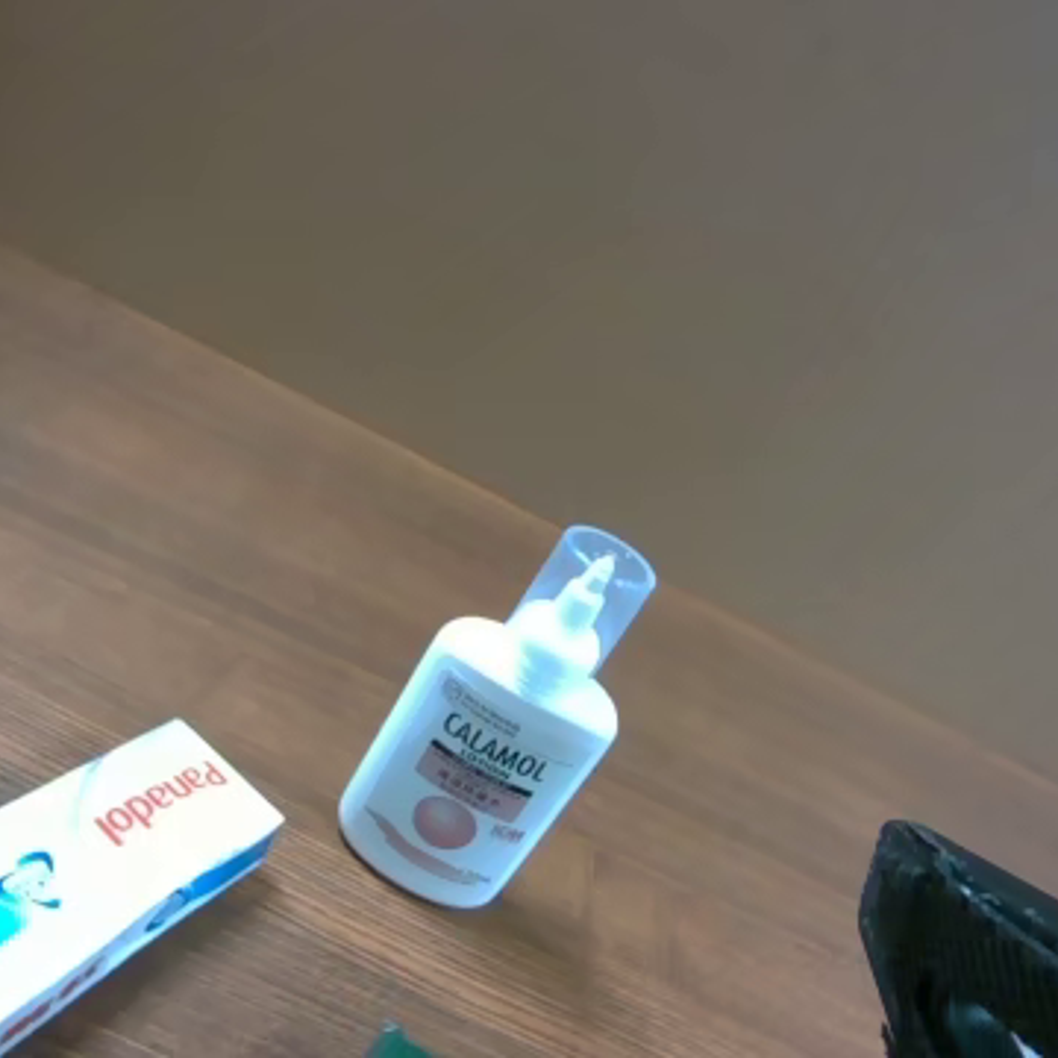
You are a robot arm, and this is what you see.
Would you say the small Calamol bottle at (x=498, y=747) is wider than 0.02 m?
yes
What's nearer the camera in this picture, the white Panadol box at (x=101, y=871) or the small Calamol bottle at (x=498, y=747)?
the white Panadol box
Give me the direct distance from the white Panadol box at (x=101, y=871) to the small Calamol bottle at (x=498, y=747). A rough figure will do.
about 12 cm
